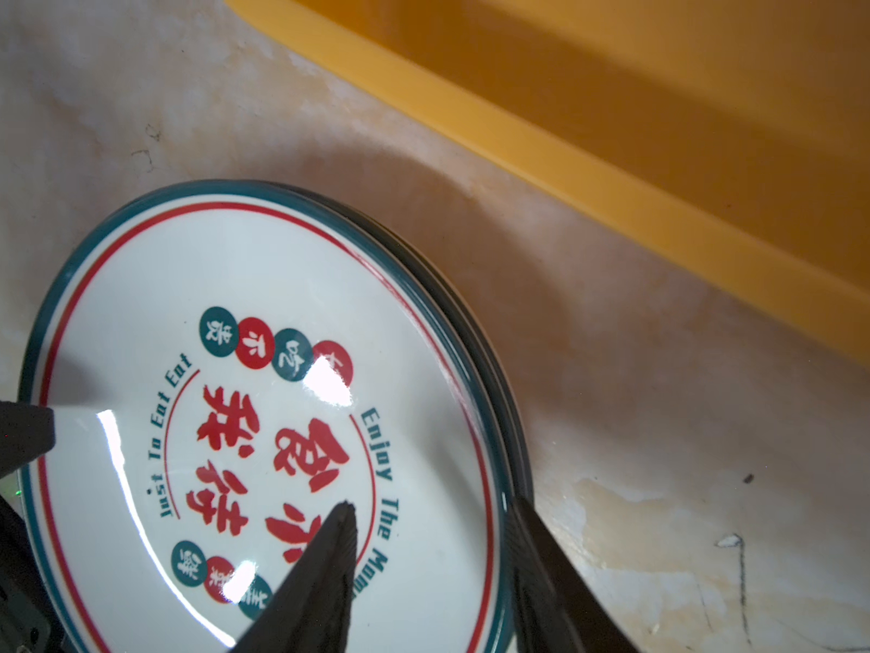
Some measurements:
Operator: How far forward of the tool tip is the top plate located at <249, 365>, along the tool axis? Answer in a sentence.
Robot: Along the tool axis, the top plate located at <249, 365> sits beyond the tool tip by 0.050 metres.
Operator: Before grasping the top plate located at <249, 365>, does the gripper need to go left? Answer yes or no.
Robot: Yes
